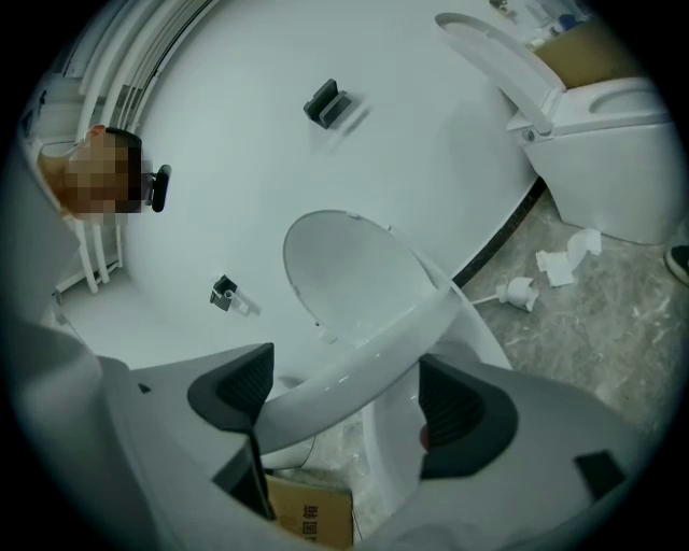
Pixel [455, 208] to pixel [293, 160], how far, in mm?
743 mm.
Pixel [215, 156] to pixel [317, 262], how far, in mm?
806 mm.
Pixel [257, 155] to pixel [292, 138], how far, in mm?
179 mm.
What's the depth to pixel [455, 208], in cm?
62.0 cm.
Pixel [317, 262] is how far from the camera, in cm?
46.7 cm.
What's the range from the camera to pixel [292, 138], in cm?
55.3 cm.
